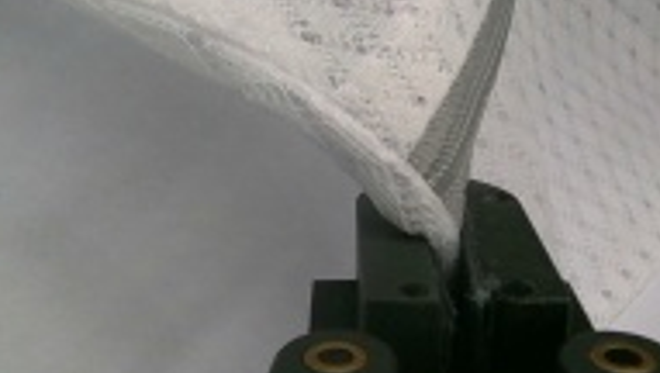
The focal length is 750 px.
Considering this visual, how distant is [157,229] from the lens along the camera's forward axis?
0.124 metres

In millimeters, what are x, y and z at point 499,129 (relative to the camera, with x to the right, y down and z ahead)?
(36, -12, 158)

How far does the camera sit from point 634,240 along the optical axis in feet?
0.535

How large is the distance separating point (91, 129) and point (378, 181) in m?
0.057

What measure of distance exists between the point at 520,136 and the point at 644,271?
4.1cm

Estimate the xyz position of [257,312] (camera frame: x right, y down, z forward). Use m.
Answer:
(-0.012, 0.021, 0.126)

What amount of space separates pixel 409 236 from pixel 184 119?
0.182 ft

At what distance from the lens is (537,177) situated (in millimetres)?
158

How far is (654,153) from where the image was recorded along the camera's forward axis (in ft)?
0.571

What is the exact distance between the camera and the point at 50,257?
11.6cm

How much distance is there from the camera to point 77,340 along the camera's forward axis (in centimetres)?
11.4

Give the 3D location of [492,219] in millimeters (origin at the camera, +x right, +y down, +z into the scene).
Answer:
(21, 4, 94)

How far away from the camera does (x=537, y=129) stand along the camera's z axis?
0.533ft

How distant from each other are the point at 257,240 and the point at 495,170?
0.052 m

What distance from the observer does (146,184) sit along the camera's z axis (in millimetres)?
126

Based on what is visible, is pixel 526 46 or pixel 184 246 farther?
pixel 526 46

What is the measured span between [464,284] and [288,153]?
0.060m

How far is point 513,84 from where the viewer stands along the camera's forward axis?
16.3 cm

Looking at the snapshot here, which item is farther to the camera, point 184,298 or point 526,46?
point 526,46

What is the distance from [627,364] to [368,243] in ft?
0.108
